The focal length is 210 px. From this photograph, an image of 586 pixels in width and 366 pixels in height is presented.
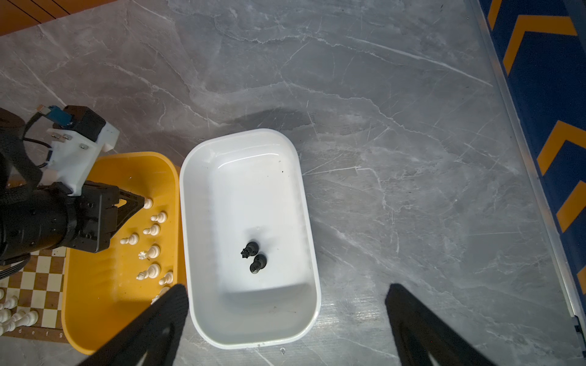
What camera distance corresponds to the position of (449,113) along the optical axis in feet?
1.021

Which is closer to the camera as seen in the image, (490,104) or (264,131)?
(264,131)

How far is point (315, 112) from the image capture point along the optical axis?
0.337 meters

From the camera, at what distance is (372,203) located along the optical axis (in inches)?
12.09

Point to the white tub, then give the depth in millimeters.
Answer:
[253, 190], 328 millimeters

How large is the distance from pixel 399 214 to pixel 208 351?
343mm

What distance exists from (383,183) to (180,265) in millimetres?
303

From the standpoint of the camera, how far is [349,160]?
1.050 feet

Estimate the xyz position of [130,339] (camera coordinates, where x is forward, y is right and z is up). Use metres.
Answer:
(0.064, -0.048, -0.048)

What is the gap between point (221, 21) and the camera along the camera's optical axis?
0.381 metres

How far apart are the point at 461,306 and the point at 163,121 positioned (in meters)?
0.529

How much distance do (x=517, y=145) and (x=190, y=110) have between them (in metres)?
0.508

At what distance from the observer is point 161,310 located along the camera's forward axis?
7.8 cm

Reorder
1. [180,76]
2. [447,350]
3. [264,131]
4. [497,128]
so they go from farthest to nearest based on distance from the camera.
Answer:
1. [180,76]
2. [497,128]
3. [264,131]
4. [447,350]

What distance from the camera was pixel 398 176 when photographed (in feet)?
1.010

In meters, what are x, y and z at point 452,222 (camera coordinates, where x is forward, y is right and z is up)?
(0.291, 0.236, -0.061)

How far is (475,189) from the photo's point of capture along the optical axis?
29.3cm

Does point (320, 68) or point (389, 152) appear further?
point (320, 68)
